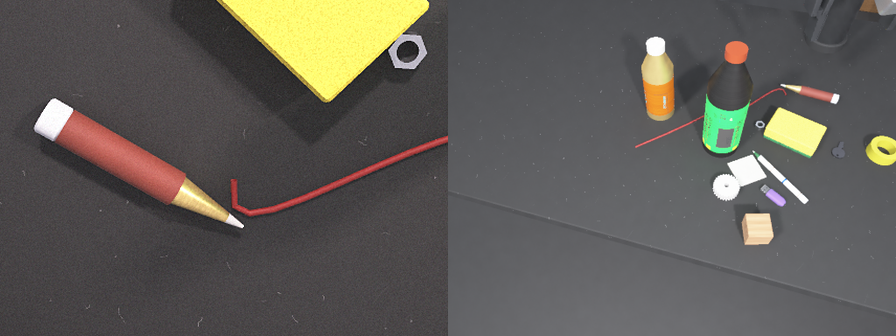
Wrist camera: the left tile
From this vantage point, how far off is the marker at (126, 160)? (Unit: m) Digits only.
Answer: 0.283
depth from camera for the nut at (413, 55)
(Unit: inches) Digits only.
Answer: 10.7
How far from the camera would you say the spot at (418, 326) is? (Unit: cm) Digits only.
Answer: 34.5
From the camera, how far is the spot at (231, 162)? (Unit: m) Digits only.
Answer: 0.302
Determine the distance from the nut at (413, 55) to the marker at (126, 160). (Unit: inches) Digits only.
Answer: 5.7
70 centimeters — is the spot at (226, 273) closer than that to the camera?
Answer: yes
